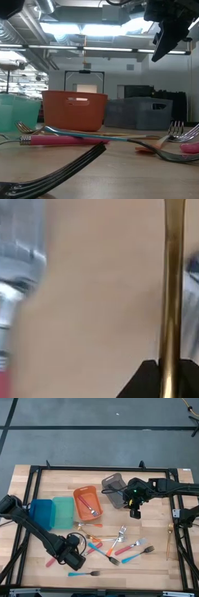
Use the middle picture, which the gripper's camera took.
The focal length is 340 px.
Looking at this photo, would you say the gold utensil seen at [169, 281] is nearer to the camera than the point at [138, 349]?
yep
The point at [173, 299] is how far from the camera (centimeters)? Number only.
9.3
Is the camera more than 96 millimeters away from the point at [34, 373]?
yep
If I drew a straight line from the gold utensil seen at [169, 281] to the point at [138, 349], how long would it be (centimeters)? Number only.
9.9
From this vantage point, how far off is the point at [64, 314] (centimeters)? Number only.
18.0
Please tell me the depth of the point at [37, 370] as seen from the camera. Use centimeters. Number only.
18.8
